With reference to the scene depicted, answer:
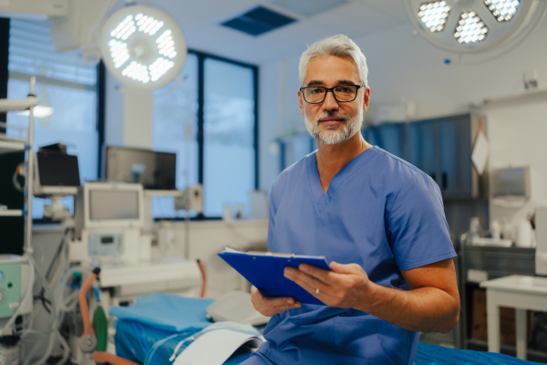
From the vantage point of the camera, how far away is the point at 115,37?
2111mm

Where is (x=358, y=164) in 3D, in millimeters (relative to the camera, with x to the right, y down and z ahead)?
(259, -54, 1298)

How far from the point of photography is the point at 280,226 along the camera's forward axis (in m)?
1.38

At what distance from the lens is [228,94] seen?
5.62 meters

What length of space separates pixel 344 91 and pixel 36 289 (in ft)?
9.07

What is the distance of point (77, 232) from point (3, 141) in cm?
78

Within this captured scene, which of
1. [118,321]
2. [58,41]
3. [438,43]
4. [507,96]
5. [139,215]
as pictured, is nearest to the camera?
[438,43]

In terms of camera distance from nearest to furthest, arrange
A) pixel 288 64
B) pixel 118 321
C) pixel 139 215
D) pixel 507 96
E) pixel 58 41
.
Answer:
pixel 118 321
pixel 58 41
pixel 139 215
pixel 507 96
pixel 288 64

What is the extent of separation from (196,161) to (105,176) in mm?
2099

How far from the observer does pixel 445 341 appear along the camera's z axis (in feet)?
11.9

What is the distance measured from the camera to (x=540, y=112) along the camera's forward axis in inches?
145

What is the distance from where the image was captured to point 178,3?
3.96 m

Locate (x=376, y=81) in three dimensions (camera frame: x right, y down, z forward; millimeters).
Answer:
(1162, -1141, 4836)

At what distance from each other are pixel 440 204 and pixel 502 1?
69cm

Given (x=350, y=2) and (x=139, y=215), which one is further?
(x=350, y=2)

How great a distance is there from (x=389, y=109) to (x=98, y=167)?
2952 millimetres

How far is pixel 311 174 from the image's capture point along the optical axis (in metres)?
1.41

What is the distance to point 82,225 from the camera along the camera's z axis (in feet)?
9.14

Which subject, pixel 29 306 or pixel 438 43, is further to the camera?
pixel 29 306

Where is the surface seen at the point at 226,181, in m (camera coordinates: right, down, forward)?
(-0.61, -0.02, 5.54)

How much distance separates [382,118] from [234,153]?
2.12 metres

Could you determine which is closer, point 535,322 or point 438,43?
point 438,43

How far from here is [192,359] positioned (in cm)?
152
